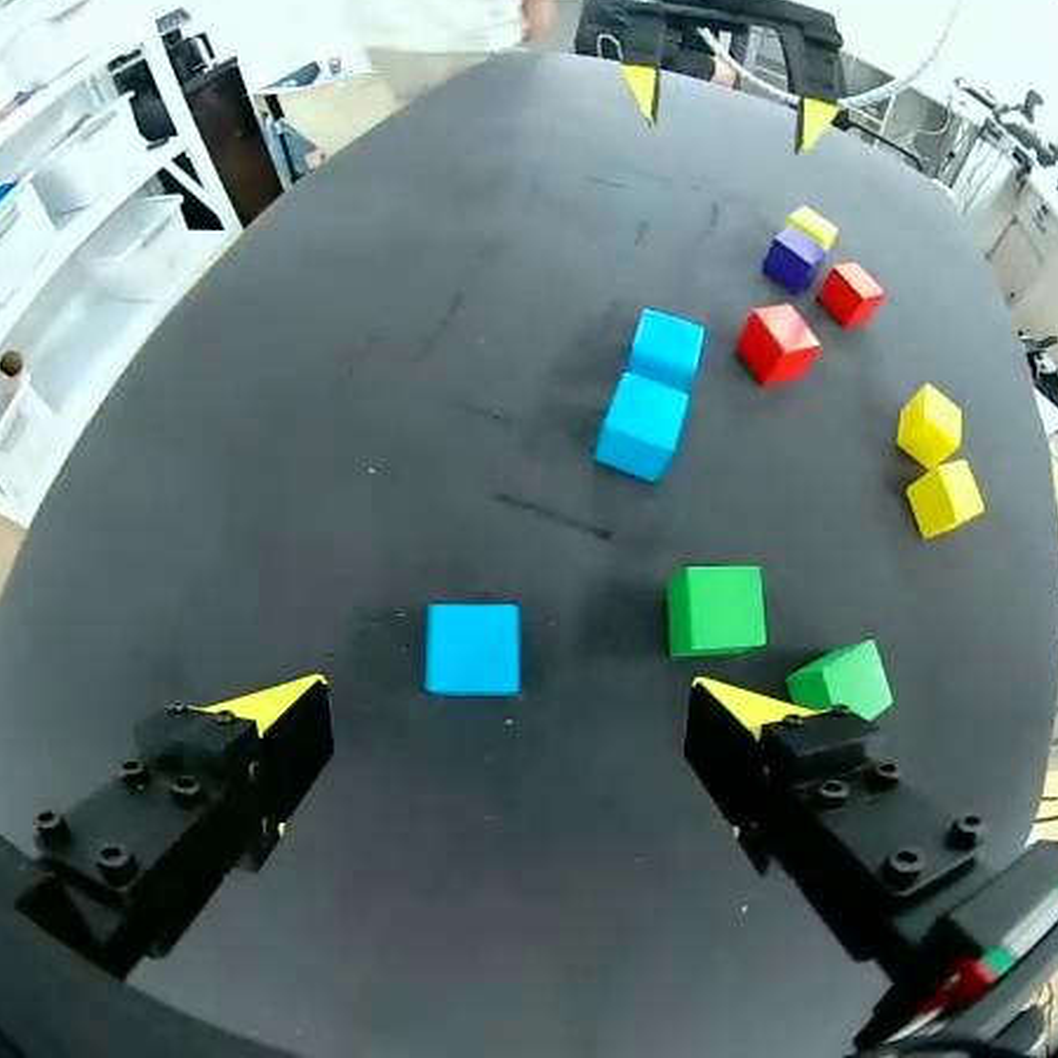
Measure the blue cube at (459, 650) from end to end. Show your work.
True size ≈ 3.1 cm
Endpoints: (426, 650), (518, 650)
Apparent size = 518 − 426 = 92 px
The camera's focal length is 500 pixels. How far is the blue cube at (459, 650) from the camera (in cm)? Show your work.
Distance = focal length × true size ÷ apparent size = 500 × 3.1 ÷ 92 = 16.8 cm
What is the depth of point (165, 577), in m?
0.20
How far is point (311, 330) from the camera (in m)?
0.26
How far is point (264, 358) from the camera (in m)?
0.26
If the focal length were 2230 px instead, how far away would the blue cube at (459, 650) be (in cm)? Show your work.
Distance = focal length × true size ÷ apparent size = 2230 × 3.1 ÷ 92 = 75.1 cm
